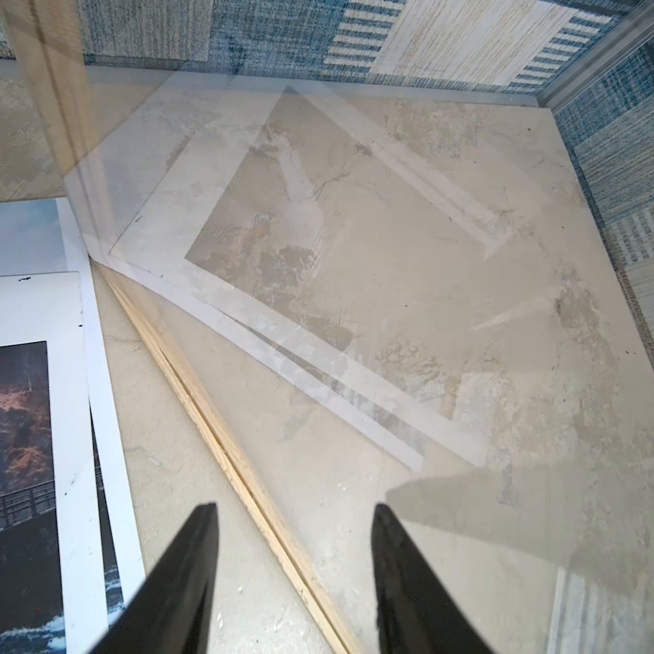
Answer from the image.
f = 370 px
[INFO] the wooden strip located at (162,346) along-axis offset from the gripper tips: 20.2 cm
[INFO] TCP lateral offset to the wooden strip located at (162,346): left by 10.5 cm
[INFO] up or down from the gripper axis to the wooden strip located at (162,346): down
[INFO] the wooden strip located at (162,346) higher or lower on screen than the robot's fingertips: higher
